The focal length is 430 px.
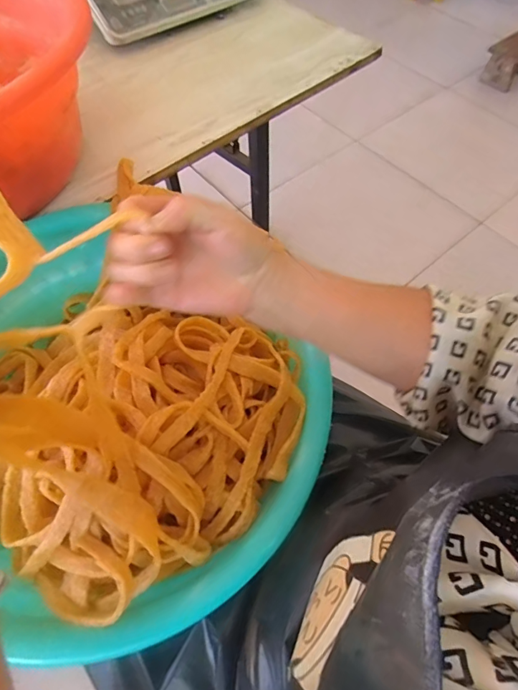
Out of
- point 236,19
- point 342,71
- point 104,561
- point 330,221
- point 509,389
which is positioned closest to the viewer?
point 509,389

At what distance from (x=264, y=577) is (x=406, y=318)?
261mm

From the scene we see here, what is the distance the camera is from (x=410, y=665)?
6.85 inches

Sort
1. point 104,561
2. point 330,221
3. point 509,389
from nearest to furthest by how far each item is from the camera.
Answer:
point 509,389, point 104,561, point 330,221

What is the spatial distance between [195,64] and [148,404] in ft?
1.984

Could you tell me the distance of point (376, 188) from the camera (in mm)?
1543

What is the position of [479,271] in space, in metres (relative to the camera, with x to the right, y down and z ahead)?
(0.730, -0.245, 1.356)

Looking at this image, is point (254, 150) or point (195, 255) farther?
point (254, 150)

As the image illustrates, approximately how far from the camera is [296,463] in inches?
16.70

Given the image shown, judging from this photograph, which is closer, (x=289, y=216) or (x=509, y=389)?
(x=509, y=389)

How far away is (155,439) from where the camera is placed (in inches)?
14.99

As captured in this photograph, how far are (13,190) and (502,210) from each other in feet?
5.168

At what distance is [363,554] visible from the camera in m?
0.308

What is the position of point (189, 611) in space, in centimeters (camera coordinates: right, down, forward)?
(-5.5, 21.7, 38.6)

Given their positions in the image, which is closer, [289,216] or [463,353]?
[463,353]

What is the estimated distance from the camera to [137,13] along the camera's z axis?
0.701 meters

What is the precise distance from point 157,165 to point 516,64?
6.999 feet

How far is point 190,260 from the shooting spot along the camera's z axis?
31.6 centimetres

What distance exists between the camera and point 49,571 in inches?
15.53

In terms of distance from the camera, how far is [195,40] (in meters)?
0.720

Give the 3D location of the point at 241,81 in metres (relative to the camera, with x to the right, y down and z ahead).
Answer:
(-0.028, -0.436, 0.675)

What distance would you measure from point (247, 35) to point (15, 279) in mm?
688

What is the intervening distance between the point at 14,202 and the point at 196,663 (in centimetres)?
48.1
